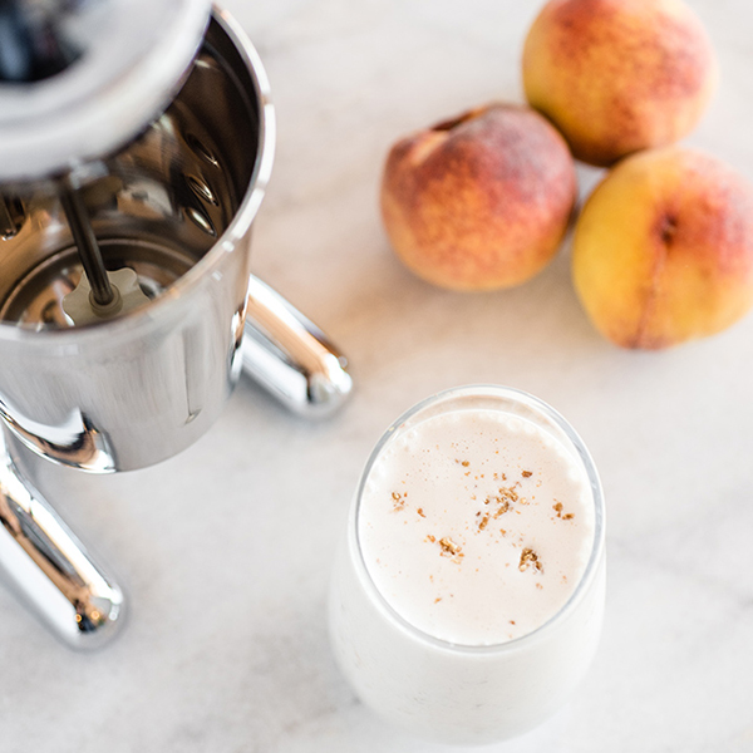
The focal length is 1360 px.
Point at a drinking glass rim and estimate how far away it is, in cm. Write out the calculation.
Position in the image: (596, 517)
Opposite edges: (476, 653), (503, 387)
Size in pixels = √((503 - 476)² + (653 - 387)²) = 267 px
True size ≈ 7.7 cm
Distance = focal length · true size / size in pixels = 1360 · 7.7 / 267 = 39.2 cm
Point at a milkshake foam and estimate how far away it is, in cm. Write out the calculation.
Position in the image: (476, 526)
Opposite edges: (368, 478), (584, 571)
Size in pixels = √((584 - 368)² + (571 - 478)²) = 235 px
True size ≈ 6.9 cm
Distance = focal length · true size / size in pixels = 1360 · 6.9 / 235 = 39.9 cm
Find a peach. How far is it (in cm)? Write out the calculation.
Position in the image: (480, 197)
Opposite edges: (392, 242), (567, 152)
Size in pixels = √((567 - 392)² + (242 - 152)²) = 197 px
True size ≈ 7.2 cm
Distance = focal length · true size / size in pixels = 1360 · 7.2 / 197 = 49.7 cm
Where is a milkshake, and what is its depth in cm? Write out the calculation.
Position in the image: (471, 567)
Opposite edges: (443, 741), (501, 389)
Size in pixels = √((501 - 443)² + (741 - 389)²) = 357 px
True size ≈ 10.5 cm
Distance = focal length · true size / size in pixels = 1360 · 10.5 / 357 = 40.0 cm
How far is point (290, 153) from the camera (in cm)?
56.5
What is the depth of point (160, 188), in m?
0.421
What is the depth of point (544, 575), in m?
0.390
